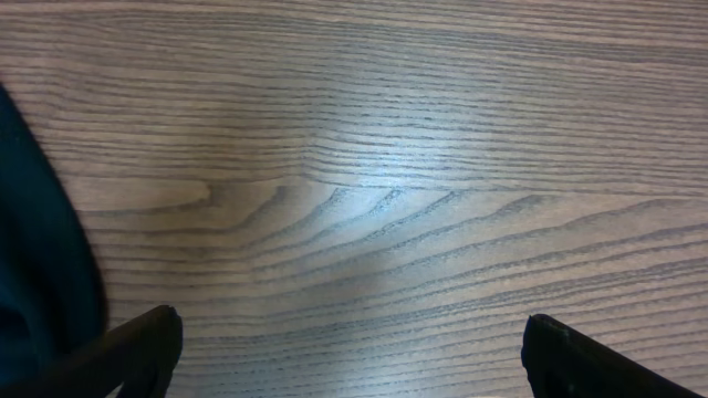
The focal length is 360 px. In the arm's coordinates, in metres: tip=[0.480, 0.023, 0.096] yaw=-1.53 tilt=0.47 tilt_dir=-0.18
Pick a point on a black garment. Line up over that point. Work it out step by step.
Black garment: pixel (52, 302)
Going straight down, the gripper lands at: (332, 262)
Error right in the picture ≈ -0.127 m
Error up in the picture ≈ -0.014 m
Picture right, in the arm's axes = (cos(yaw), sin(yaw)) = (cos(-1.53), sin(-1.53)) = (0.041, -0.999)
Picture up, in the arm's axes = (-sin(yaw), cos(yaw)) = (0.999, 0.041)
Move = error right * picture right + error up * picture up = -0.127 * (0.041, -0.999) + (-0.014) * (0.999, 0.041) = (-0.019, 0.126) m
New position = tip + move = (0.480, 0.023) + (-0.019, 0.126) = (0.461, 0.149) m
Length of the move = sqrt((-0.019)^2 + 0.126^2) = 0.127 m
Lined up before the move (within 0.02 m)? 0.127 >= 0.02, so no
